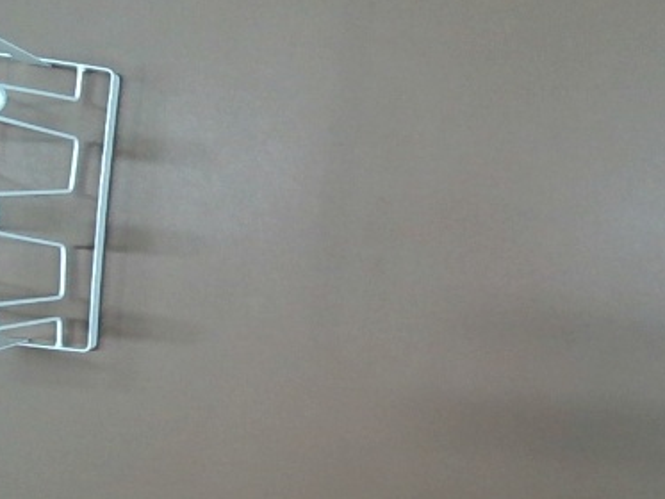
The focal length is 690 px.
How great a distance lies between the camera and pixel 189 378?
1.889 feet

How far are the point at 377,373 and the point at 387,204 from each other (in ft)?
0.46

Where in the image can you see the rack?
[18,196]

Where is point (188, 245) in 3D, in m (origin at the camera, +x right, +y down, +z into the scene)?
(-0.115, -0.002, 0.574)

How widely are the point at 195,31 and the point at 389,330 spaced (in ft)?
0.93

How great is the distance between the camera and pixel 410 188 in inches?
22.15

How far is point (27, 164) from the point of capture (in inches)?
22.88

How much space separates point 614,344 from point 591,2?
278 mm

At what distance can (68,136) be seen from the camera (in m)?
0.57

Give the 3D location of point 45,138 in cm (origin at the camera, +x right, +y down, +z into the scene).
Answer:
(-22.6, -8.7, 58.0)

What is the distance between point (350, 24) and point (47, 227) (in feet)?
0.96

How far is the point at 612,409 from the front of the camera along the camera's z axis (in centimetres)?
55.5

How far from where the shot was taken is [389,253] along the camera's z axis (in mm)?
564

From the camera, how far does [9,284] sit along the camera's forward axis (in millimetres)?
582

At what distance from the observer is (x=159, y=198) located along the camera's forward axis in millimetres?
574
